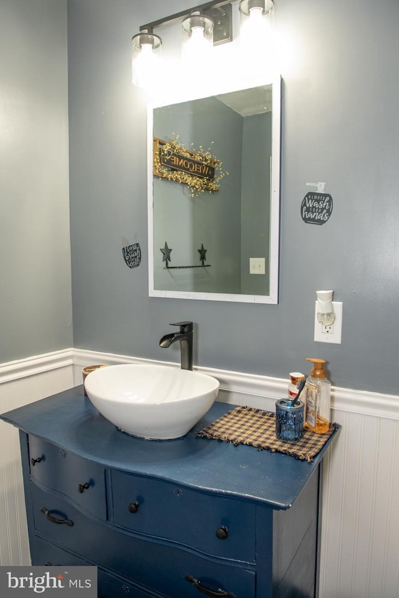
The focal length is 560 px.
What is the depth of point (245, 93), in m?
1.525
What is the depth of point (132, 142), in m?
1.743
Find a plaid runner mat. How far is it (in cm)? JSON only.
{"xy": [263, 433], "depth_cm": 138.9}
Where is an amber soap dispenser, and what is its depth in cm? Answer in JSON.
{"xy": [318, 398], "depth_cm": 139.0}
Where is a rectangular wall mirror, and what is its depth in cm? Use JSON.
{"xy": [215, 195], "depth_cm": 160.3}
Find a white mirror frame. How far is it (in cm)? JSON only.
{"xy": [272, 203], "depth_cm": 149.4}
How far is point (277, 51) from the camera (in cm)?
147.9
